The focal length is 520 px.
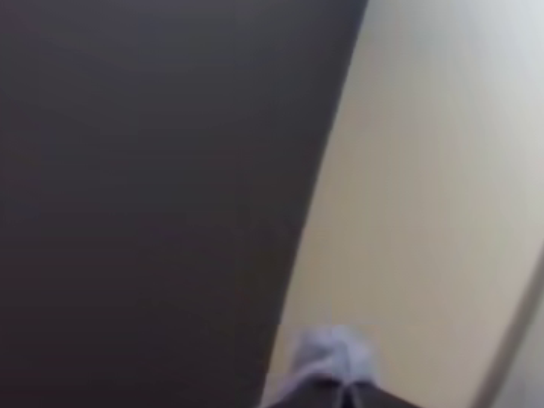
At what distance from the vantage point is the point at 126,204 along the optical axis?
37.82 inches

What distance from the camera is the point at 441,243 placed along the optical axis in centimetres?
71.8

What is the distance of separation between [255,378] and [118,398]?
334 mm

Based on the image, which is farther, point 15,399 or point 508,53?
point 15,399

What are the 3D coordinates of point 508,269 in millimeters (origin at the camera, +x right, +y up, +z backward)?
(294, -78, -601)

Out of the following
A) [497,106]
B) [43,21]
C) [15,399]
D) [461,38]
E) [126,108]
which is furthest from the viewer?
[15,399]

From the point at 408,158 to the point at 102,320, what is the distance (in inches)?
26.94

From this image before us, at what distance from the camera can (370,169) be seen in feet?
2.932

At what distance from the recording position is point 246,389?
1215 millimetres

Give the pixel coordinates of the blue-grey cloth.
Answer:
(332,355)

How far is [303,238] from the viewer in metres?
1.093

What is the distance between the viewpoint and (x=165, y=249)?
3.346 ft

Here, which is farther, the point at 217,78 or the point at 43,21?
the point at 217,78

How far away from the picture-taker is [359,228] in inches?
35.79

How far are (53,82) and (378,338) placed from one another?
0.711 meters

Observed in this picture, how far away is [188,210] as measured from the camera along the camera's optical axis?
100.6cm

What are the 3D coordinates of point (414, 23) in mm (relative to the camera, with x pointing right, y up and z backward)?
(228, 306, -815)

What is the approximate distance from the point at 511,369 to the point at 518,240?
16.3cm
